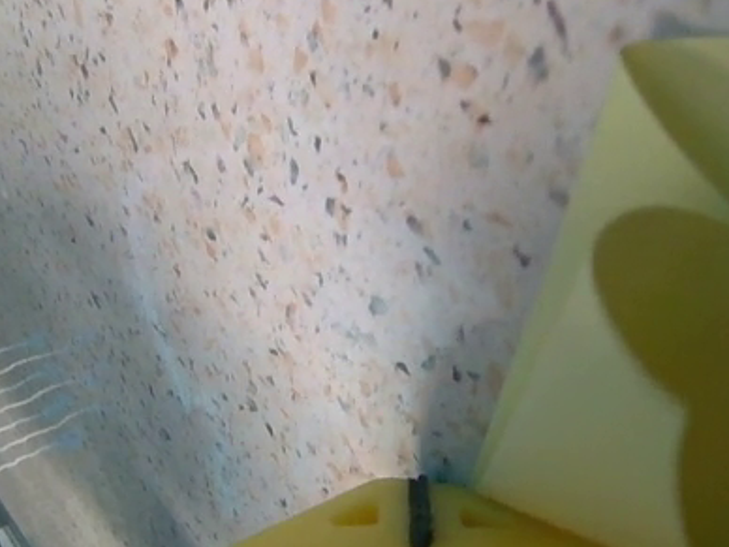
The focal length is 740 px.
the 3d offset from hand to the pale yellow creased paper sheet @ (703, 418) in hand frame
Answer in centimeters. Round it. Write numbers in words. Right by two centimetres, up by three centimetres, back by two centimetres.
